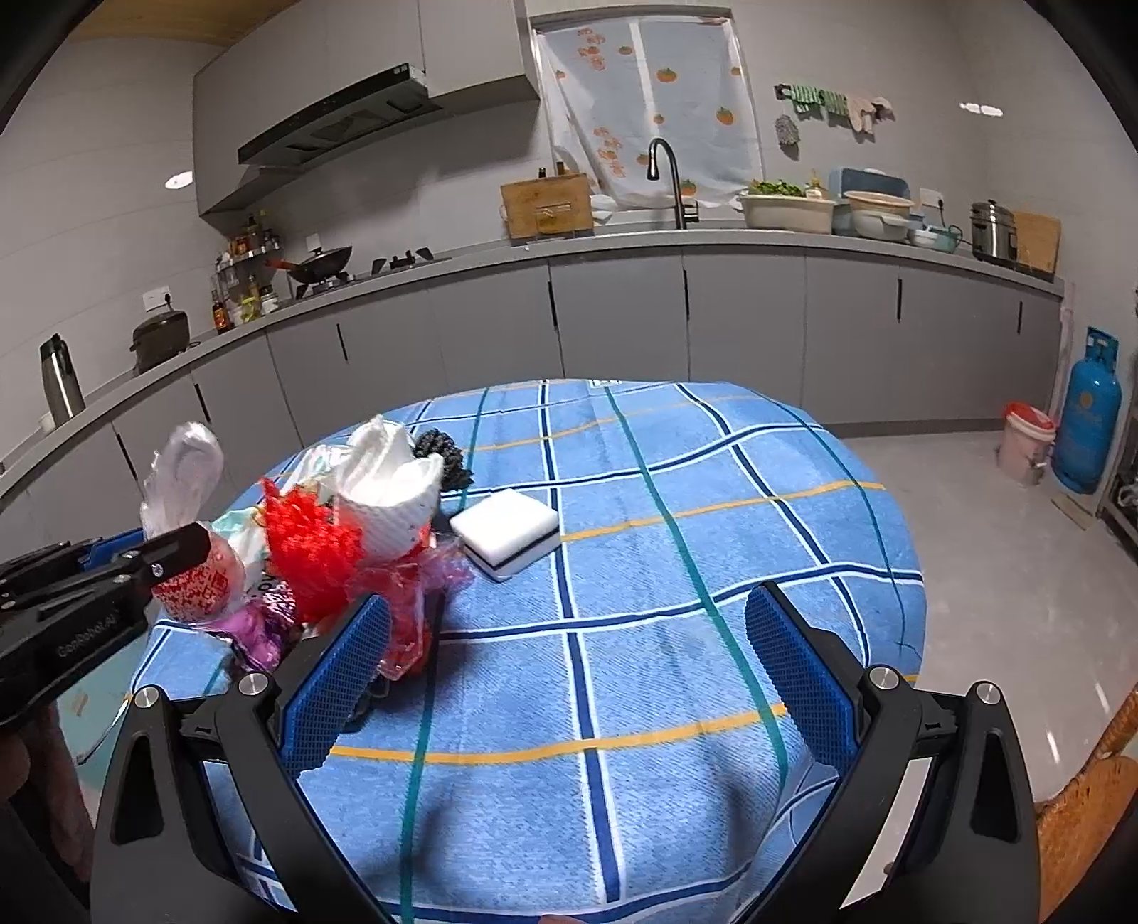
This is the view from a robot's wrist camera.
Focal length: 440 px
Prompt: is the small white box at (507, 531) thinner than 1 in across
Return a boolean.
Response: False

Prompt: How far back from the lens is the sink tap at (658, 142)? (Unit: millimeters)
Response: 1312 mm

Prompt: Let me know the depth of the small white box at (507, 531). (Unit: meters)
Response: 0.276 m

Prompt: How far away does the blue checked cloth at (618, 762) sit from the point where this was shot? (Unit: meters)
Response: 0.147 m

